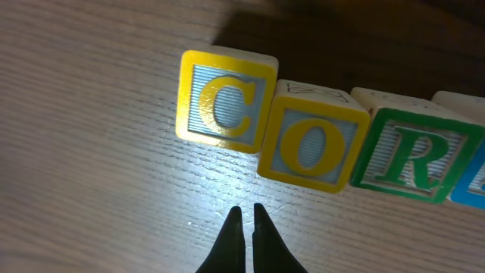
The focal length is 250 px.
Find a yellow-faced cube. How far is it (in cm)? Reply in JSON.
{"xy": [319, 120], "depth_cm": 7.4}
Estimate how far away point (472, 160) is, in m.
0.071
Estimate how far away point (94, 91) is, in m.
0.118
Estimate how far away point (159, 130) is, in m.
0.120
